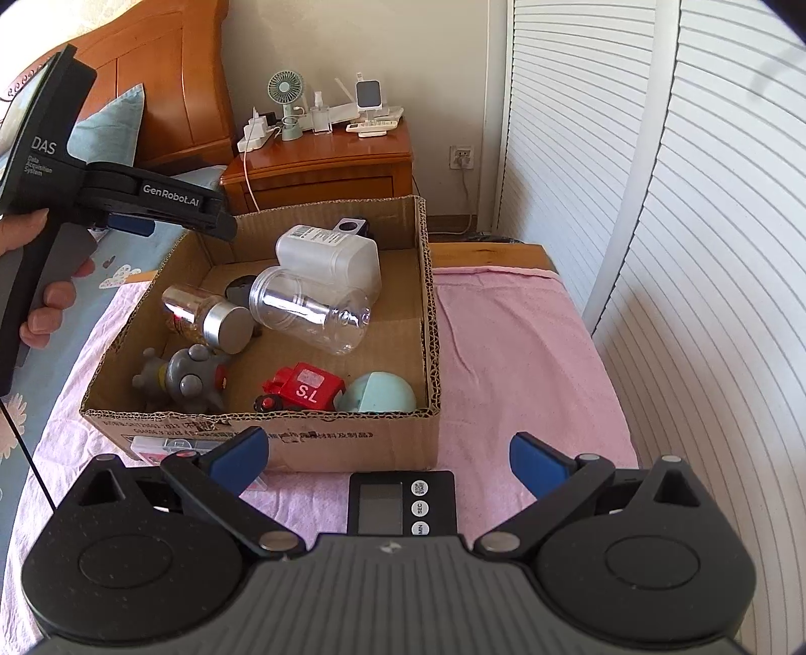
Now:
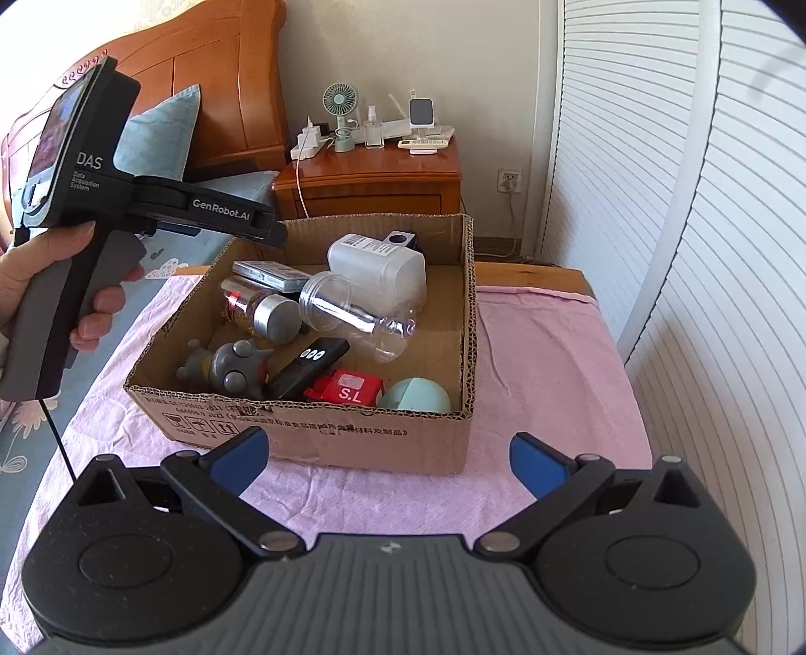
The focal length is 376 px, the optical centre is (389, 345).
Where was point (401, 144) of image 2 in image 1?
[349, 128]
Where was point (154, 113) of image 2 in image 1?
[99, 117]
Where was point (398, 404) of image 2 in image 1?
[359, 403]
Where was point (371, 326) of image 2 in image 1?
[323, 317]
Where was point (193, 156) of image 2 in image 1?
[140, 157]
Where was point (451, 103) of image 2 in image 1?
[399, 84]
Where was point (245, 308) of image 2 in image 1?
[193, 318]
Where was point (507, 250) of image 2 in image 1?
[462, 227]
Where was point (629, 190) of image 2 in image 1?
[585, 161]
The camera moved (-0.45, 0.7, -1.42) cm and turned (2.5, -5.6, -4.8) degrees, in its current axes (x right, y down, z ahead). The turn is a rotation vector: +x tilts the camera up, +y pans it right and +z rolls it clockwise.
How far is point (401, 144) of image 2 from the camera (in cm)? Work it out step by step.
Same point in image 1: (349, 128)
Lens distortion: too large to triangulate
Depth by eye ≈ 91.6 cm
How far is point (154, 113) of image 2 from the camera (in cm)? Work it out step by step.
Same point in image 1: (99, 117)
Lens distortion: too large to triangulate
Depth by eye ≈ 80.6 cm
